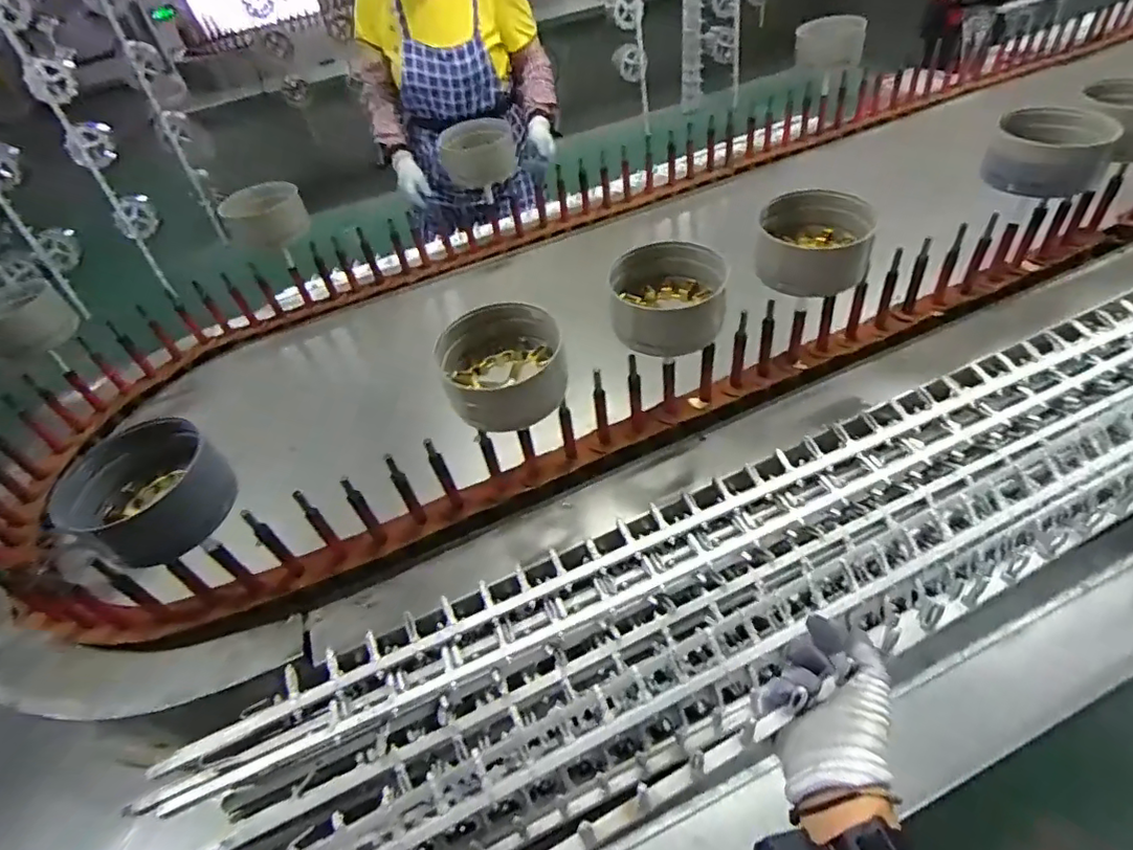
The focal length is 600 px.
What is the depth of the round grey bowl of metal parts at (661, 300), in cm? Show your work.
Endpoints: (609, 300), (725, 300)
True size ≈ 13.8 cm
Apparent size = 725 - 609 = 116 px
Distance = focal length * true size / apparent size = 600 * 13.8 / 116 = 71.4 cm
